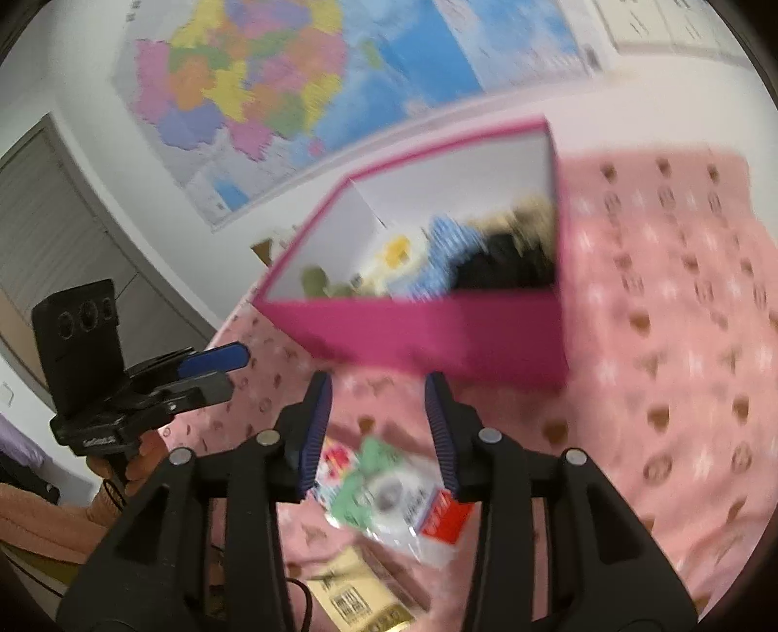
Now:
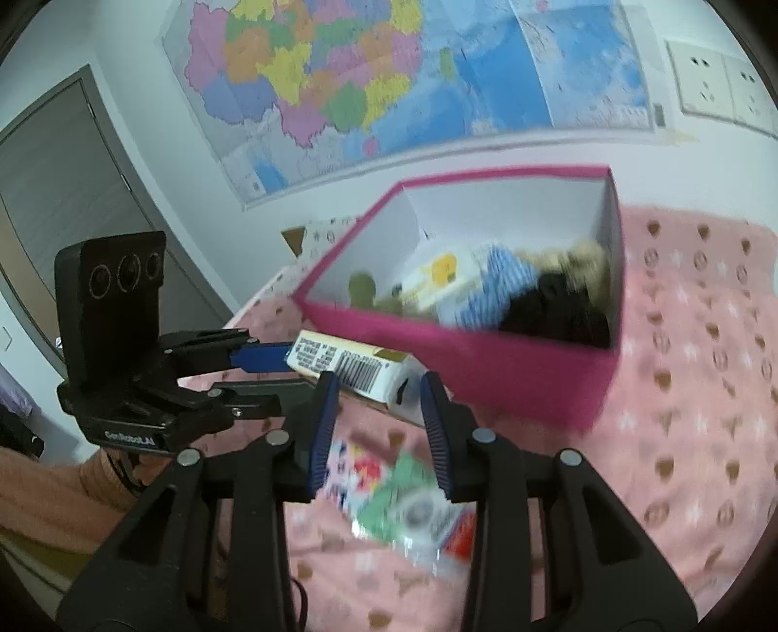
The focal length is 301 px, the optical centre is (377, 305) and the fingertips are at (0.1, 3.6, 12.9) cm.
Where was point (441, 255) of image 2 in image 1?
[395, 240]
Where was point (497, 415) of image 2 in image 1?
[465, 386]
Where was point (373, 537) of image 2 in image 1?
[348, 526]
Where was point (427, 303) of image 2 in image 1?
[384, 287]
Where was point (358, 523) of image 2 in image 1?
[331, 513]
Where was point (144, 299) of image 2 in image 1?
[105, 337]
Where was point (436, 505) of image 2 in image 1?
[405, 485]
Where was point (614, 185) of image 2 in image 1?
[548, 132]
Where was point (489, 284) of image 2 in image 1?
[436, 256]
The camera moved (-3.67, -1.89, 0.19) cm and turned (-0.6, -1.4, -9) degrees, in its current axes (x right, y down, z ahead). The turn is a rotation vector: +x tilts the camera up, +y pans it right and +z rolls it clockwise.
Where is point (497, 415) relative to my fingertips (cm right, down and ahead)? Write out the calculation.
In image 1: (465, 386)
Lens distortion: too large to triangulate
Estimated depth ≈ 22.4 cm
Right of the camera ≈ 10.0 cm
Down from the camera ≈ 9.2 cm
Offset = (right, down, depth) − fingertips = (10.0, 9.2, 22.4) − (0.1, 3.6, 12.9) = (9.9, 5.6, 9.5) cm
Would closing now pinch that exact spot? no
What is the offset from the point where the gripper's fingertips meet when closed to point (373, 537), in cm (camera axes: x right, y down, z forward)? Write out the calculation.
In image 1: (348, 526)
Lens distortion: too large to triangulate
Estimated depth ≈ 16.6 cm
Right of the camera ≈ -0.3 cm
Down from the camera ≈ 16.6 cm
Offset = (right, down, depth) − fingertips = (-0.3, 16.6, 16.6) − (0.1, 3.6, 12.9) = (-0.4, 13.0, 3.7) cm
Would closing now pinch that exact spot? no
